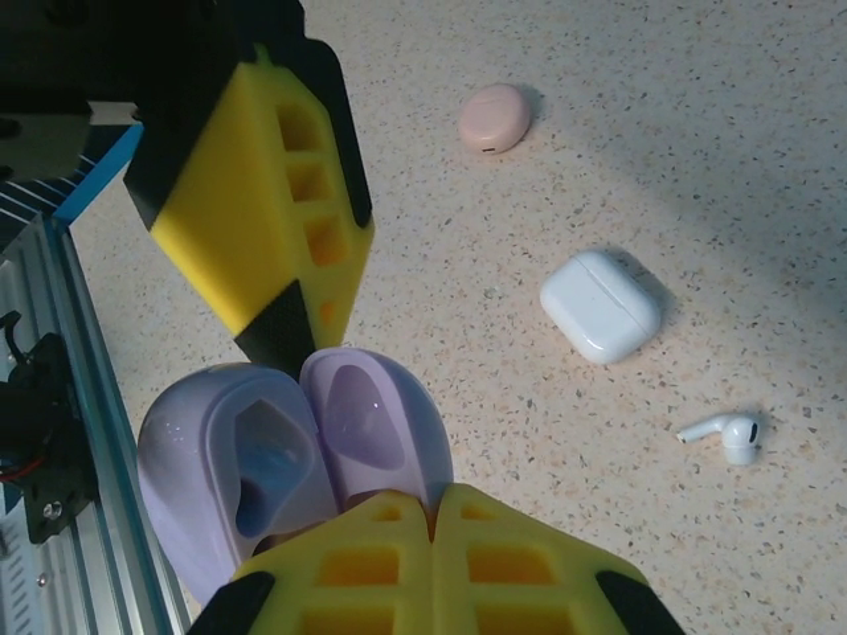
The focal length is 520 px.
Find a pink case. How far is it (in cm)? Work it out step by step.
Pixel: (495, 117)
Endpoints: (459, 118), (532, 118)
Span in the image = 532 − 459 = 73 px
Real span ≈ 4.8 cm
Depth = focal length × real span ÷ span in the image = 520 × 4.8 ÷ 73 = 34.2 cm
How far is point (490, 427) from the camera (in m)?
0.29
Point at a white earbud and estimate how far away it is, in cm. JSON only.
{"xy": [724, 434], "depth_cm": 22.6}
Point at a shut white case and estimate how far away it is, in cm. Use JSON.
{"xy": [602, 306], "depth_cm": 26.0}
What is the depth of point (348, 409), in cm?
9.5
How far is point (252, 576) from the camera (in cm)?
6.2
